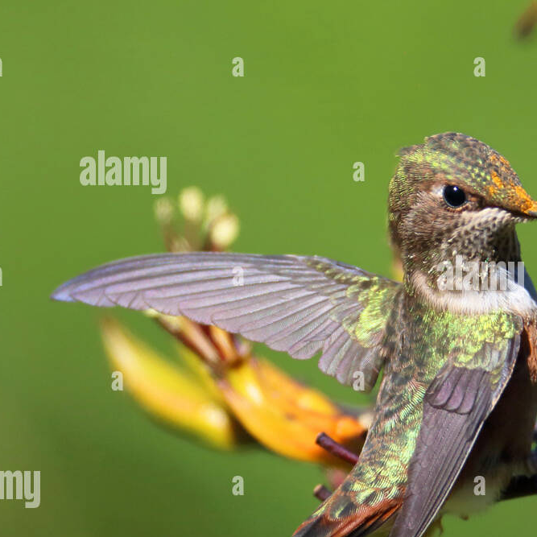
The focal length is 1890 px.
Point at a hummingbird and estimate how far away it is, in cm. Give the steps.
Pixel: (396, 334)
Opposite edges: (78, 276), (535, 401)
Span in the image = √((535 − 78)² + (401 − 276)²) = 474 px
Physical span ≈ 7.9 cm
Depth = focal length × physical span / span in the image = 1890 × 7.9 / 474 = 31.5 cm
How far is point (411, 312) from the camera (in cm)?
33.0
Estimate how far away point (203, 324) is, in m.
0.302
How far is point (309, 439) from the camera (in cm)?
27.9
